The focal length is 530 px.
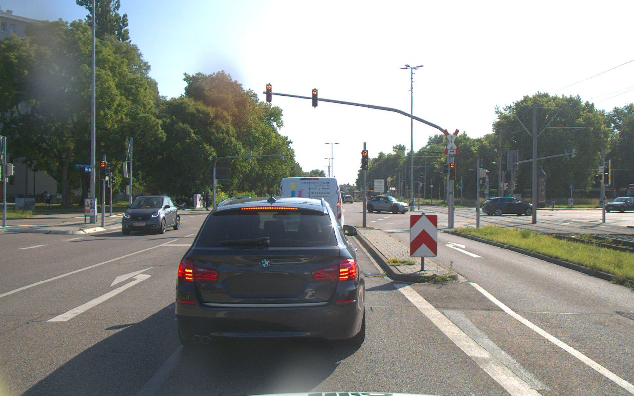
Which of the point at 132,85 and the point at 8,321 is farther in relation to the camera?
the point at 132,85

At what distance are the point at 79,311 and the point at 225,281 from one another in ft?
12.3

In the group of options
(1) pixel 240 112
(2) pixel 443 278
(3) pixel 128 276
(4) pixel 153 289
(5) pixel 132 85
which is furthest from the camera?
(1) pixel 240 112

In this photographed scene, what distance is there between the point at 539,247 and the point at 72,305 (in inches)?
472

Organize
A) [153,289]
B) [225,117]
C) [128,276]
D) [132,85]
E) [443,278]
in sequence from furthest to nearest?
[225,117], [132,85], [128,276], [443,278], [153,289]

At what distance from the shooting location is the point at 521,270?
11.2 metres

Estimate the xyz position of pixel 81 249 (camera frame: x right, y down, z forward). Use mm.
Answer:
(-7222, 1555, 15986)

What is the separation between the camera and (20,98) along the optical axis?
4966 centimetres

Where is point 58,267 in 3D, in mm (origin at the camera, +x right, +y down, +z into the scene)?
(-5831, 1524, 11782)

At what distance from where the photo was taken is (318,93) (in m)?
26.7

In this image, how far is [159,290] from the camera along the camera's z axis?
8.77 metres

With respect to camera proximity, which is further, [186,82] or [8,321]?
[186,82]

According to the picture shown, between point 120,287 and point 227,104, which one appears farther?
point 227,104

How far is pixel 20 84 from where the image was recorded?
47894 mm

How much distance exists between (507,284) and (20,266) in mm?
10368

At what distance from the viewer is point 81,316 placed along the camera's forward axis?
6.84m

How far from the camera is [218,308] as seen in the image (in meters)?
4.47

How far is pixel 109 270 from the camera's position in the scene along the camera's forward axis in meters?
11.1

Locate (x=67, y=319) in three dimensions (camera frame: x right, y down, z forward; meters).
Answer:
(-3.19, 1.49, 6.67)

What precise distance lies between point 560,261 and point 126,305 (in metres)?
10.1

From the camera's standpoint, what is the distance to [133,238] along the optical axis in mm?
19863

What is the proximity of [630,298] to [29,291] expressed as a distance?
31.6ft

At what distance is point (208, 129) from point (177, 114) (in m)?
3.78
